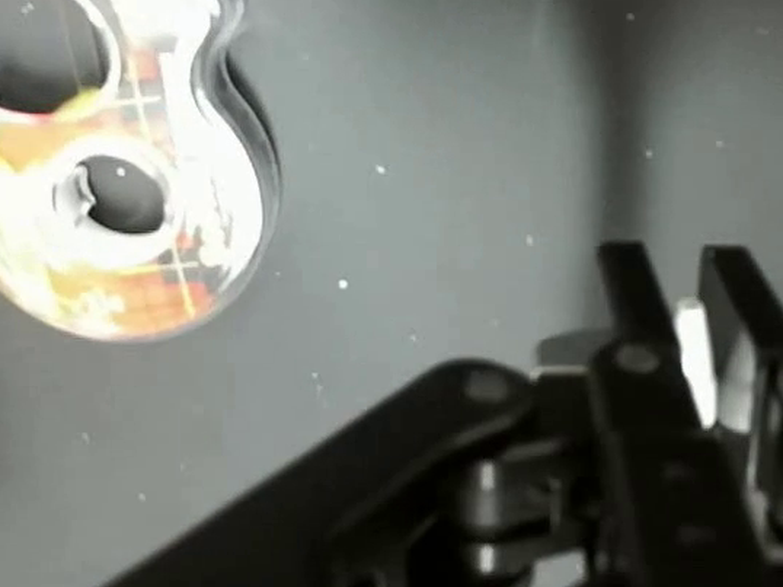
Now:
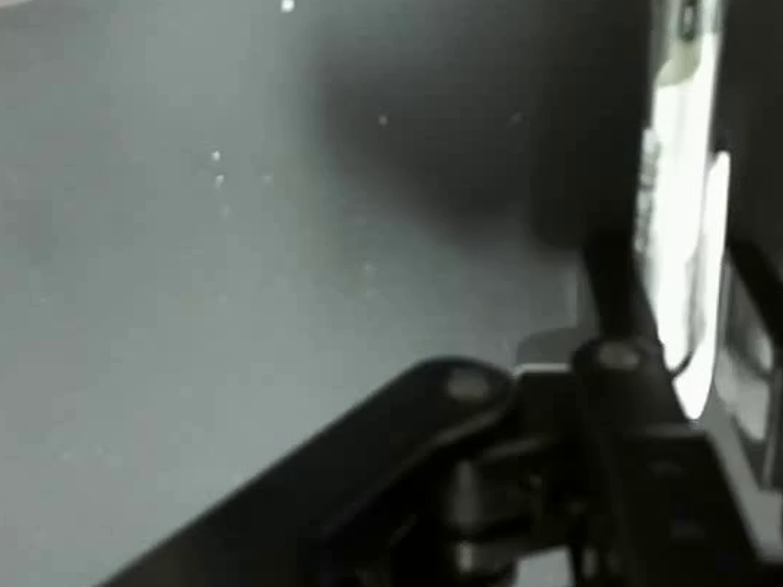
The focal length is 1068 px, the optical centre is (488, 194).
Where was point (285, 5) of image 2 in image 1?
[342, 284]
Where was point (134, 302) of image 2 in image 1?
[280, 466]
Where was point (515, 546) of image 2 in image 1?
on the gripper
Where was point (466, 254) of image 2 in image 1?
hidden
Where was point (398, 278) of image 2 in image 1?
hidden
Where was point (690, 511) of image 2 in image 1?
on the gripper
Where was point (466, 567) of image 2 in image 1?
on the gripper
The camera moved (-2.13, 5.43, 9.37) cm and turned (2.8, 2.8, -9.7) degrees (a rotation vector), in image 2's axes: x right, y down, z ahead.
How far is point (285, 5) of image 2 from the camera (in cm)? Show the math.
Match in image 1: (342, 284)
Lens distortion: small
With the camera's turn undone = (342, 284) rotated by (-2.8, -2.8, 9.7) degrees = (270, 307)
Parallax in y = 307 - 5 = 302 px
Pixels from centre = 307 - 194 = 113 px
Depth = (focal length * move down - pixels from centre * move ahead) / parallax = (1068 * 5.43 - 113 * 9.37) / 302 = (5799.24 - 1058.81) / 302 = 4740.43 / 302 = 15.7 cm
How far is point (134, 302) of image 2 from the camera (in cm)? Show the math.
Match in image 1: (280, 466)
Lens distortion: small
With the camera's turn undone = (280, 466) rotated by (-2.8, -2.8, 9.7) degrees = (174, 481)
Parallax in y = 481 - 302 = 179 px
Pixels from centre = 481 - 194 = 287 px
Depth = (focal length * move down - pixels from centre * move ahead) / parallax = (1068 * 5.43 - 287 * 9.37) / 179 = (5799.24 - 2689.19) / 179 = 3110.05 / 179 = 17.4 cm
